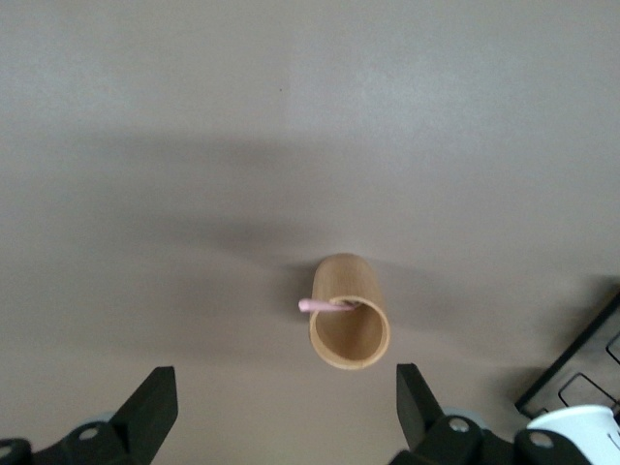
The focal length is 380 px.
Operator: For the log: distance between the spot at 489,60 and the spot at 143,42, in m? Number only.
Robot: 0.378
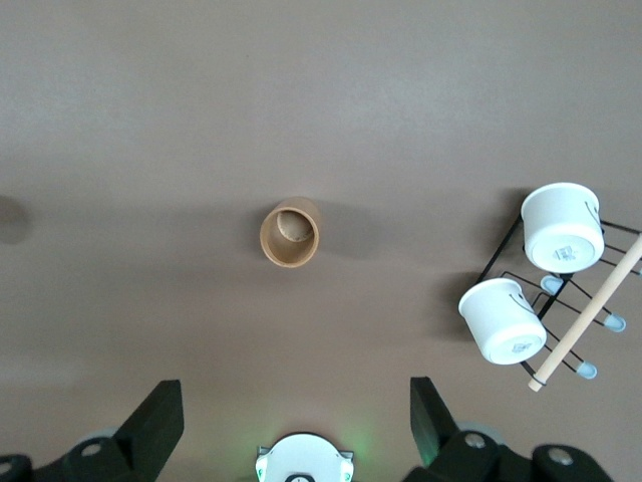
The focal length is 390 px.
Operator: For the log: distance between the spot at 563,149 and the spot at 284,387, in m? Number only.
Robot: 0.614
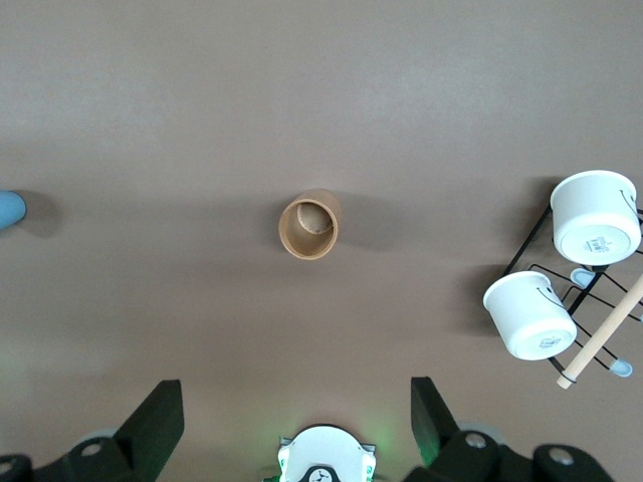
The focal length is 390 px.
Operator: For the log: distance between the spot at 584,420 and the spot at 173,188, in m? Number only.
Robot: 0.819
